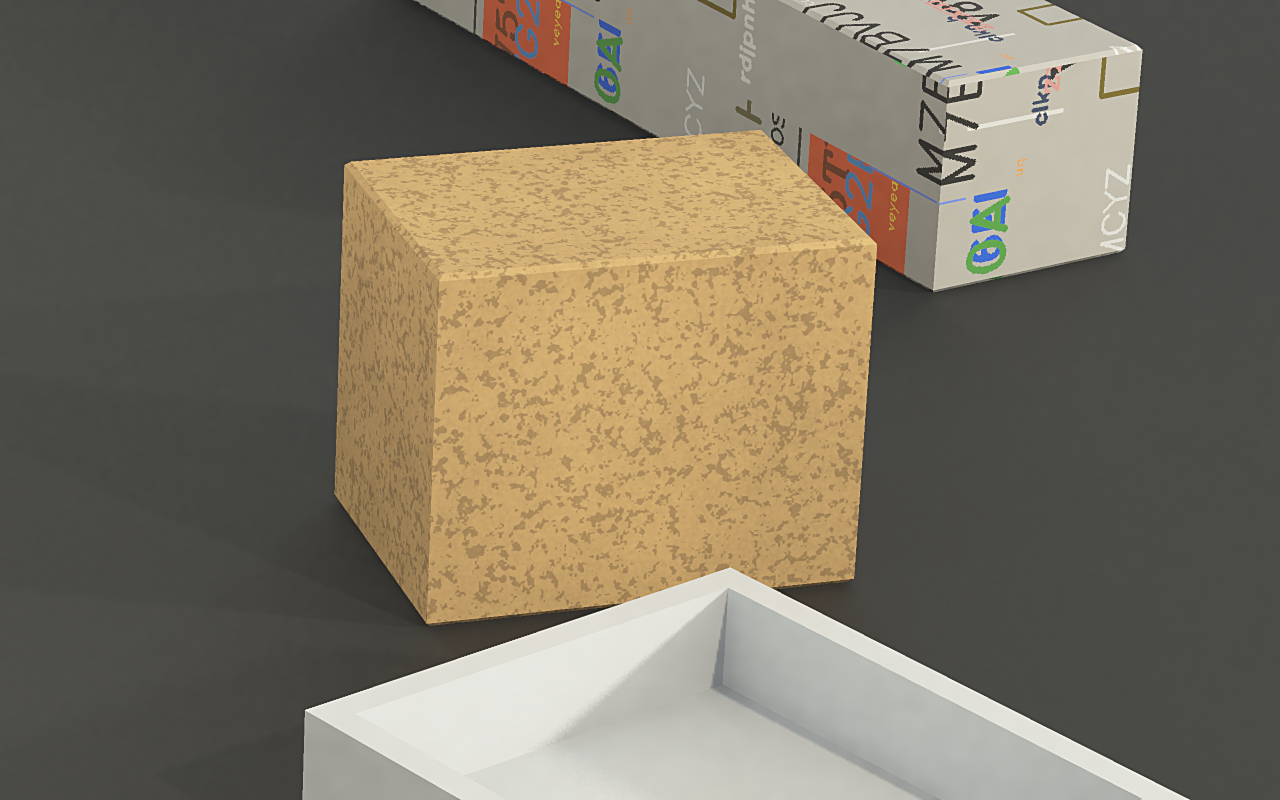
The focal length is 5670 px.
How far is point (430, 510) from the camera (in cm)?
81.9
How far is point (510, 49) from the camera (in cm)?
105.5
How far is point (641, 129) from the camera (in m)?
1.023
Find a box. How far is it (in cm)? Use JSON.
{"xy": [600, 372], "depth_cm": 82.0}
